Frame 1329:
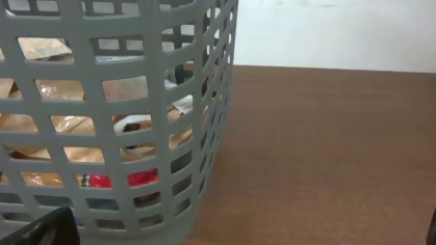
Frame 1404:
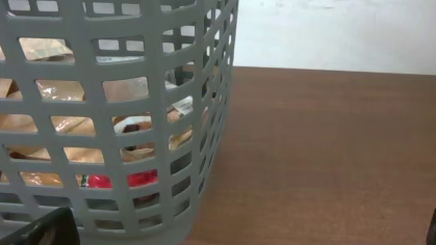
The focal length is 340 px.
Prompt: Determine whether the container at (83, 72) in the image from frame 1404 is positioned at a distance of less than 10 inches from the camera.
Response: yes

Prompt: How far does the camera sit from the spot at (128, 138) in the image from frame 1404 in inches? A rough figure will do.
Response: 8

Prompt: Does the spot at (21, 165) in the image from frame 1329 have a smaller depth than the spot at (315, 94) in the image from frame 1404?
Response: yes

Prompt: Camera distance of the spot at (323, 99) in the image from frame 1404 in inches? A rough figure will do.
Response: 20

